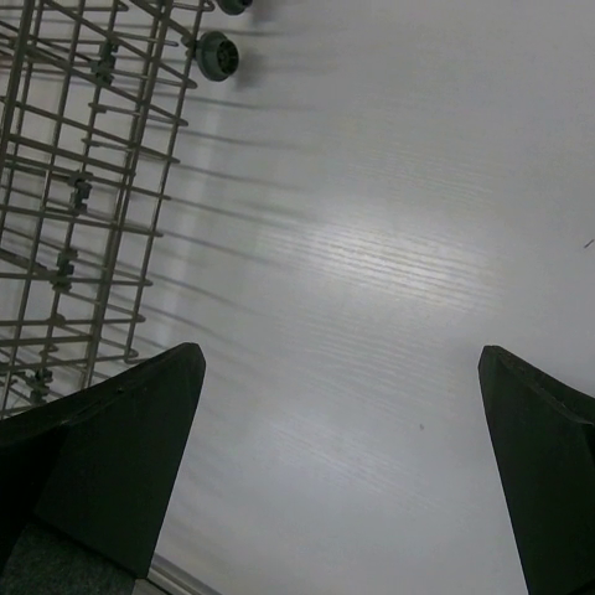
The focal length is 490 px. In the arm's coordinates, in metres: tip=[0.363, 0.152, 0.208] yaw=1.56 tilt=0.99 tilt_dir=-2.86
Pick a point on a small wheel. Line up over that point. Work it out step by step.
Small wheel: at (215, 56)
Spot straight below the gripper: (464, 338)
Gap right in the picture ≈ -0.174 m
Gap up in the picture ≈ 0.209 m
Picture right, in the arm's axes = (cos(yaw), sin(yaw)) = (cos(1.56), sin(1.56)) = (0.011, 1.000)
Picture up, in the arm's axes = (-sin(yaw), cos(yaw)) = (-1.000, 0.011)
Move = gap right * picture right + gap up * picture up = -0.174 * (0.011, 1.000) + 0.209 * (-1.000, 0.011) = (-0.211, -0.172) m
Goal = tip + move = (0.363, 0.152) + (-0.211, -0.172) = (0.152, -0.020) m
Length of the move = sqrt((-0.211)^2 + (-0.172)^2) = 0.272 m
Already lined up (within 0.02 m)? 0.272 >= 0.02, so no
